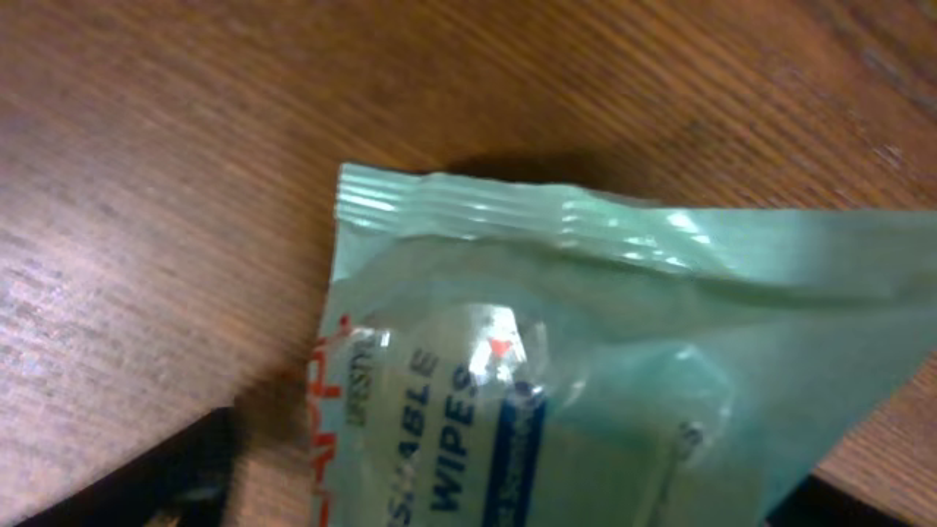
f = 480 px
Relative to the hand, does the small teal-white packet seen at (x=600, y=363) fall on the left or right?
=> right
